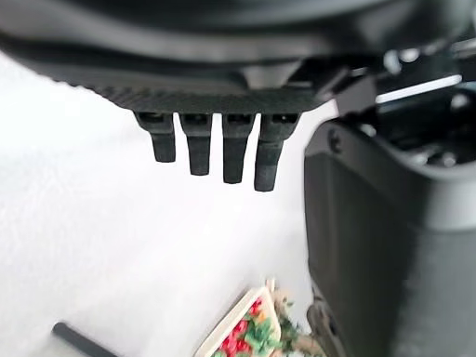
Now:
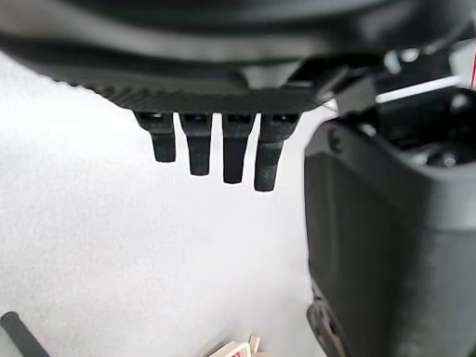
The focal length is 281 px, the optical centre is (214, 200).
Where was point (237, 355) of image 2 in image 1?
[259, 299]
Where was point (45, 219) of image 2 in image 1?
[61, 237]
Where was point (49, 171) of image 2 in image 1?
[51, 192]
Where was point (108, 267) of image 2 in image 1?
[129, 260]
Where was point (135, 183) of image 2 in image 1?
[131, 178]
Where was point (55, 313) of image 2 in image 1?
[96, 312]
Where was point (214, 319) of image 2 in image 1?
[232, 274]
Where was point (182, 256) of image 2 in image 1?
[191, 230]
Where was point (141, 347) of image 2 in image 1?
[176, 316]
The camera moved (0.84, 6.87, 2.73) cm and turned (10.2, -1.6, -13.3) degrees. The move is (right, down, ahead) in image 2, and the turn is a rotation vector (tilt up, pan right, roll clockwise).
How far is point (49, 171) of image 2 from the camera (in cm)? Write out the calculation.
Match in image 1: (51, 192)
Lens distortion: small
Without the rotation = (51, 192) rotated by (-10.2, 1.6, 13.3) degrees = (62, 206)
Parallax in y = 206 - 171 = 35 px
Pixels from centre = 206 - 200 = 6 px
Depth = (focal length * move down - pixels from centre * move ahead) / parallax = (281 * 6.87 - 6 * 2.73) / 35 = (1930.47 - 16.38) / 35 = 1914.09 / 35 = 54.7 cm
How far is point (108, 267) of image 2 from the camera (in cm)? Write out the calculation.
Match in image 1: (129, 260)
Lens distortion: small
Without the rotation = (129, 260) rotated by (-10.2, 1.6, 13.3) degrees = (116, 292)
Parallax in y = 292 - 267 = 25 px
Pixels from centre = 292 - 200 = 92 px
Depth = (focal length * move down - pixels from centre * move ahead) / parallax = (281 * 6.87 - 92 * 2.73) / 25 = (1930.47 - 251.16) / 25 = 1679.31 / 25 = 67.2 cm
